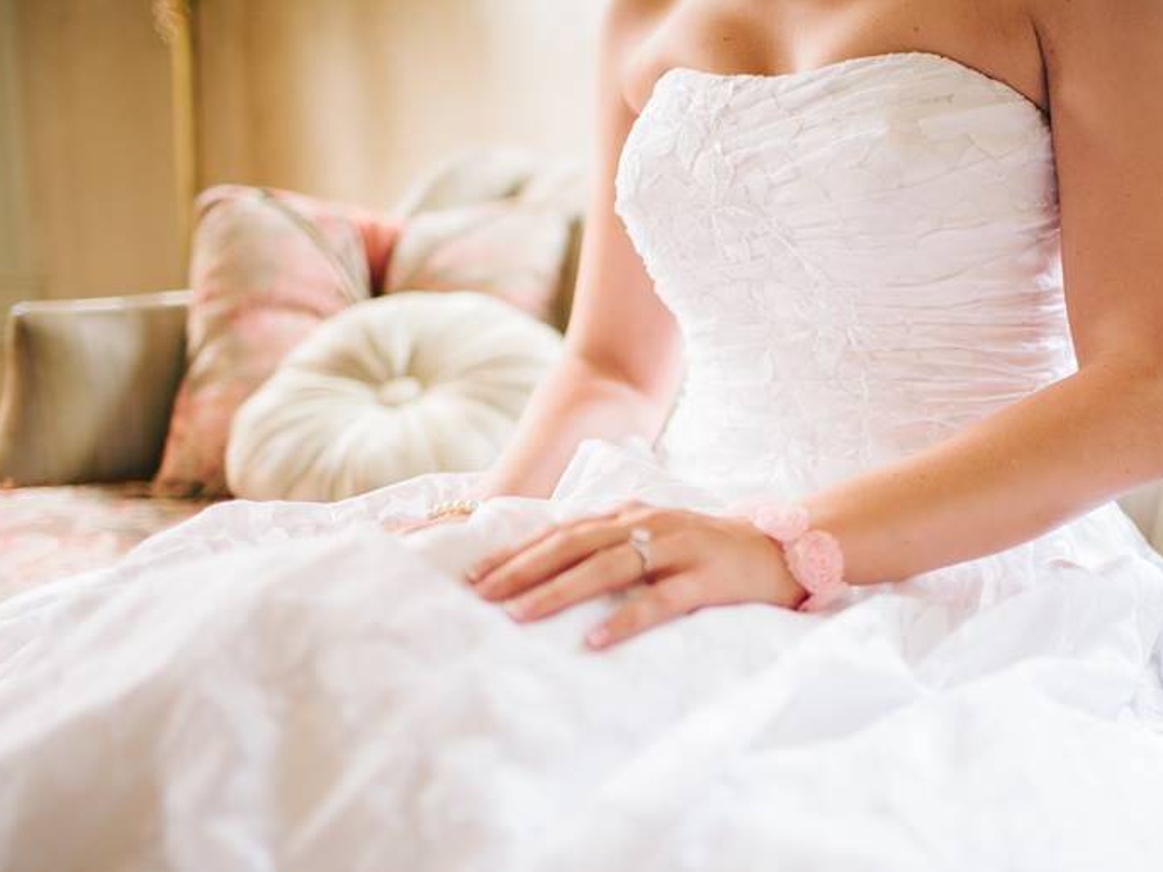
From one end to the other, the round tufted pillow at (389, 397) is roughly 34cm.
For the strapless bodice, the width is 28cm.
